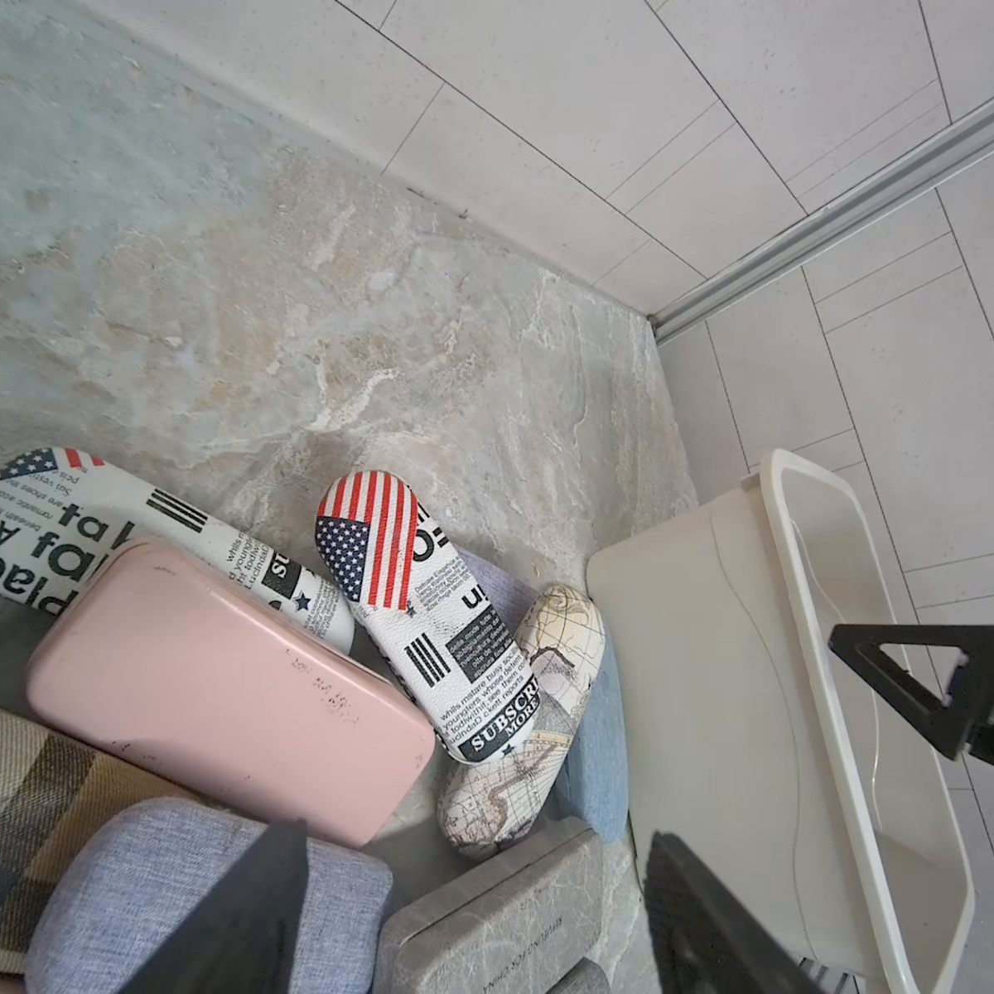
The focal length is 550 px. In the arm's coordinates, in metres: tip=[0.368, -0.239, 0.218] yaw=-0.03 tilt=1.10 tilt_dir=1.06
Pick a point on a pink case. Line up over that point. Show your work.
Pink case: at (225, 698)
Where the gripper would land: (212, 820)
Error right in the picture ≈ 0.005 m
Error up in the picture ≈ 0.039 m
Picture right, in the arm's axes = (cos(yaw), sin(yaw)) = (cos(-0.03), sin(-0.03)) = (1.000, -0.030)
Picture up, in the arm's axes = (-sin(yaw), cos(yaw)) = (0.030, 1.000)
Move = error right × picture right + error up × picture up = 0.005 × (1.000, -0.030) + 0.039 × (0.030, 1.000) = (0.006, 0.039) m
Target = tip + move = (0.368, -0.239) + (0.006, 0.039) = (0.374, -0.200) m
Length of the move = √(0.006² + 0.039²) = 0.039 m
Lined up to begin with (within 0.02 m)? 0.039 ≥ 0.02, so no
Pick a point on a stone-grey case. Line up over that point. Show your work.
Stone-grey case: at (484, 914)
Where the gripper would land: (212, 820)
Error right in the picture ≈ 0.137 m
Error up in the picture ≈ -0.040 m
Picture right, in the arm's axes = (cos(yaw), sin(yaw)) = (cos(-0.03), sin(-0.03)) = (1.000, -0.030)
Picture up, in the arm's axes = (-sin(yaw), cos(yaw)) = (0.030, 1.000)
Move = error right × picture right + error up × picture up = 0.137 × (1.000, -0.030) + (-0.040) × (0.030, 1.000) = (0.136, -0.044) m
Target = tip + move = (0.368, -0.239) + (0.136, -0.044) = (0.504, -0.283) m
Length of the move = √(0.136² + (-0.044)²) = 0.143 m
Lined up to begin with (within 0.02 m)? 0.143 ≥ 0.02, so no
